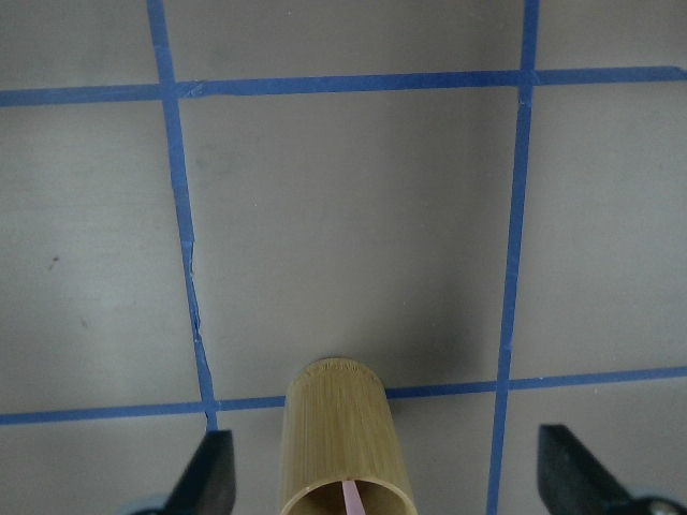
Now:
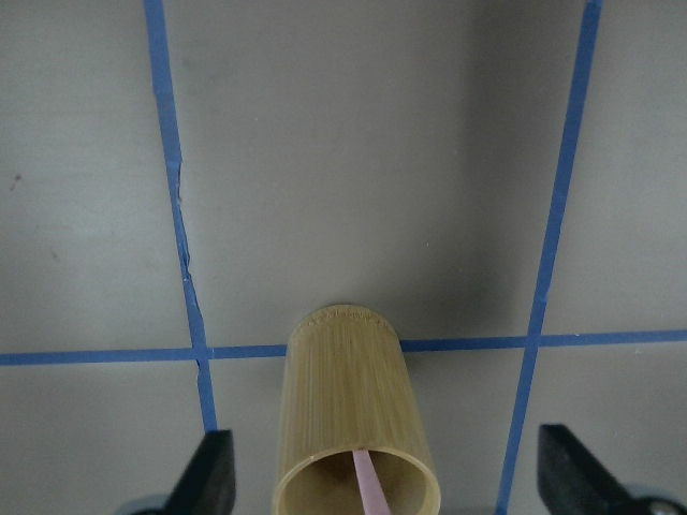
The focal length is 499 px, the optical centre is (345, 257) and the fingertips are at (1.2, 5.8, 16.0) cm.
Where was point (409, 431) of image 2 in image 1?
[390, 463]
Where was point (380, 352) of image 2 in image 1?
[366, 397]
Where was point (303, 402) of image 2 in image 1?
[300, 443]
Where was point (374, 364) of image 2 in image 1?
[360, 407]
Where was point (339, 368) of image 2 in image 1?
[330, 412]
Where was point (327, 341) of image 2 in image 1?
[320, 390]
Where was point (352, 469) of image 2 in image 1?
[342, 502]
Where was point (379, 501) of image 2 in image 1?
out of view
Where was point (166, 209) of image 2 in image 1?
[181, 281]
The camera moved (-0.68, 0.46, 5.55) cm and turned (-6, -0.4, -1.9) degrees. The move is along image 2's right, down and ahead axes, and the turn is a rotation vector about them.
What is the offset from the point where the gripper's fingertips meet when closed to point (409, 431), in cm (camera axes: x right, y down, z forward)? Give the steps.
Match in image 1: (390, 463)
Lens distortion: small
With the camera's turn undone = (390, 463) rotated by (6, 0.4, 1.9) degrees = (386, 406)
Disparity in y = 406 - 431 = -25 px
Pixels from centre = 406 - 257 = 149 px
Depth = (focal length * move down - pixels from centre * move ahead) / disparity = (499 * 0.46 - 149 * 5.55) / (-25) = (229.54 - 826.95) / (-25) = -597.41 / (-25) = 23.9 cm
Right of the camera = (x - centre x) * depth / focal length = (409 - 345) * 23.9 / 499 = 3.1 cm
Down from the camera = (y - centre y) * depth / focal length = (431 - 257) * 23.9 / 499 = 8.3 cm
From the fingertips = (right, down, depth) - fingertips = (3.1, 8.3, 23.9) - (1.2, 5.8, 16.0) = (1.9, 2.5, 7.9) cm
Between the fingers? no
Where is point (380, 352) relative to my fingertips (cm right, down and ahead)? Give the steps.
Match in image 1: (366, 397)
Lens distortion: small
With the camera's turn undone = (366, 397) rotated by (6, 0.4, 1.9) degrees = (365, 343)
Disparity in x = 365 - 380 = -15 px
Pixels from centre = 365 - 345 = 20 px
Depth = (focal length * move right - pixels from centre * move ahead) / disparity = (499 * (-0.68) - 20 * 5.55) / (-15) = (-339.32 - 111) / (-15) = -450.32 / (-15) = 30.0 cm
Right of the camera = (x - centre x) * depth / focal length = (380 - 345) * 30.0 / 499 = 2.1 cm
Down from the camera = (y - centre y) * depth / focal length = (352 - 257) * 30.0 / 499 = 5.7 cm
From the fingertips = (right, down, depth) - fingertips = (2.1, 5.7, 30.0) - (1.2, 5.8, 16.0) = (0.9, -0.1, 14.0) cm
Between the fingers? no
